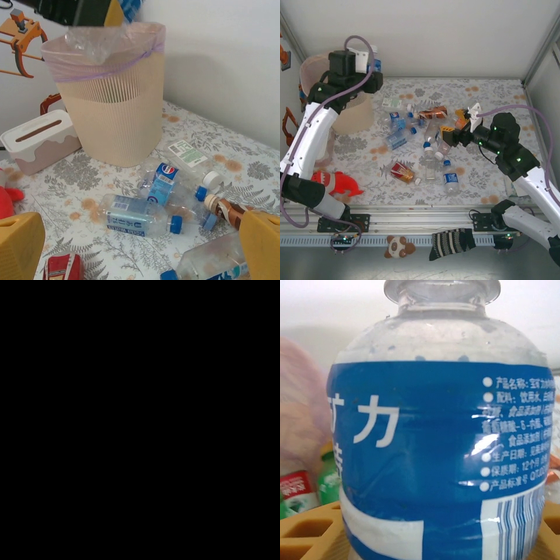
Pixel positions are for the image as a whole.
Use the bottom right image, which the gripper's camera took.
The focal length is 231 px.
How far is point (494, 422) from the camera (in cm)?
5.3
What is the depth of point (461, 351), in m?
0.054
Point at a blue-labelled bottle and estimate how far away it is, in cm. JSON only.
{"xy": [435, 444], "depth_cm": 5.1}
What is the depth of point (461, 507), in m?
0.052
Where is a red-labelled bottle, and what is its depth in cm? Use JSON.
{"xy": [292, 490], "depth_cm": 34.9}
